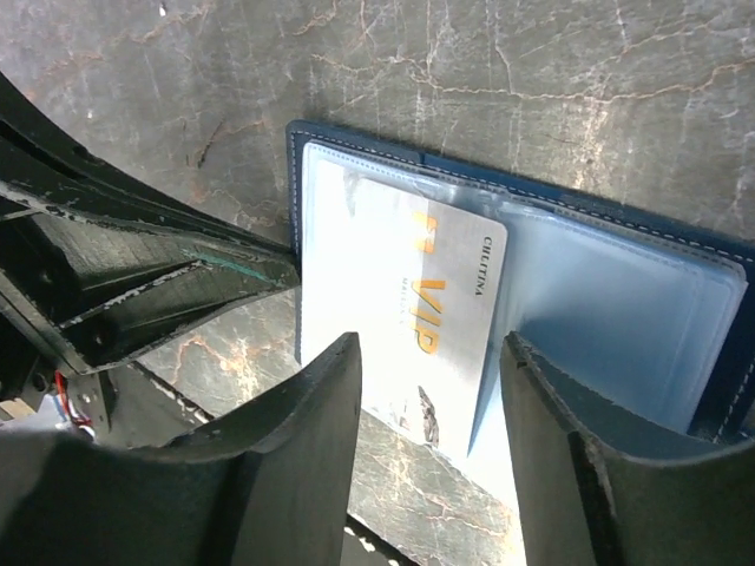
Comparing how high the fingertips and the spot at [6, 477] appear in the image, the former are higher.
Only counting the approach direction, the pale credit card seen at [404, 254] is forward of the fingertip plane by 2.8 centimetres.
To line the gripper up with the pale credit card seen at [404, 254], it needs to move 0.9 centimetres to the left.
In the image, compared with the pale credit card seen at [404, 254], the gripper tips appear lower.
